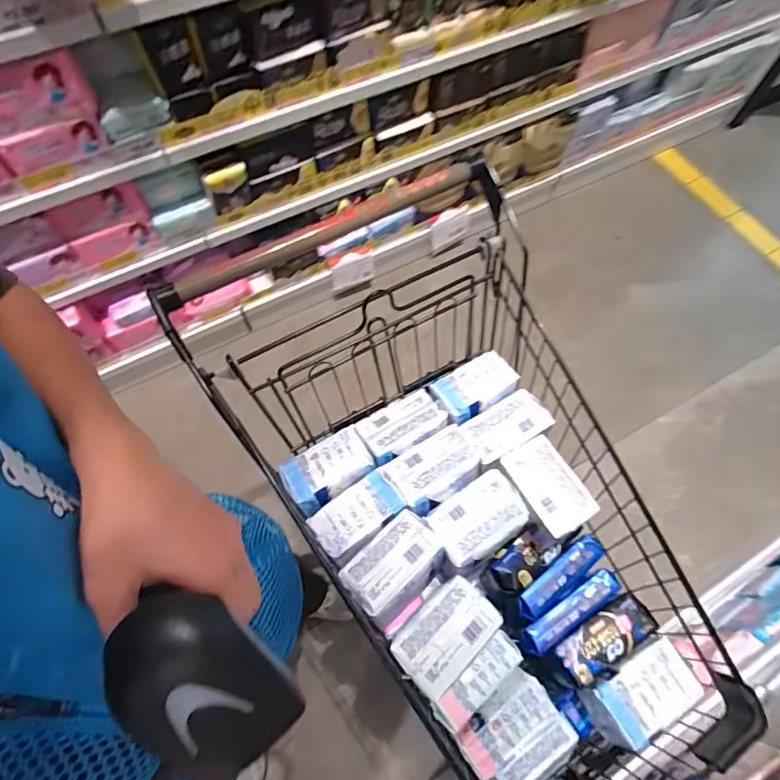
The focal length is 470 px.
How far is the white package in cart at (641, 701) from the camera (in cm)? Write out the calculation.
Endpoints: (596, 729), (688, 664)
Physical size ~ 14.7 cm
Size in pixels = sqrt((688 - 596)**2 + (729 - 664)**2) = 113 px
Distance = focal length * physical size / size in pixels = 470 * 14.7 / 113 = 61.1 cm
